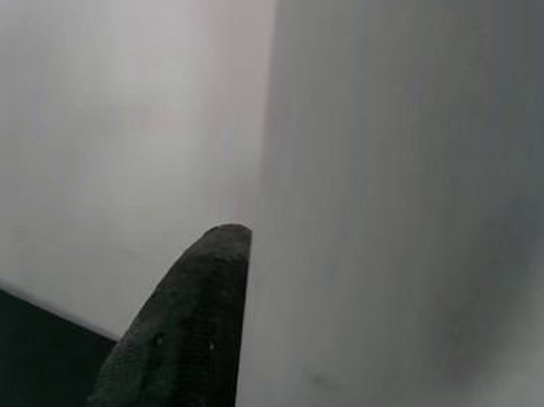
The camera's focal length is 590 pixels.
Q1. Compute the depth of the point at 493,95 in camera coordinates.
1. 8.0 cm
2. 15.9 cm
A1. 1.

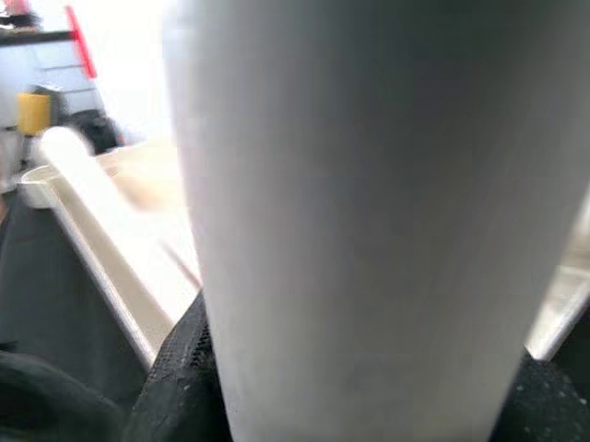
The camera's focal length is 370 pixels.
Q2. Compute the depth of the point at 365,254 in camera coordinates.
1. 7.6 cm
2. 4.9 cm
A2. 2.

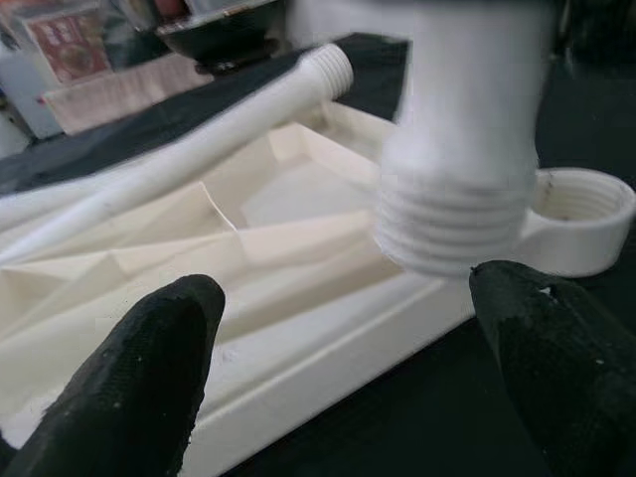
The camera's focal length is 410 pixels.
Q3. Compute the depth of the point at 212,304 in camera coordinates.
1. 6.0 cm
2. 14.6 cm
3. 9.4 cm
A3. 3.

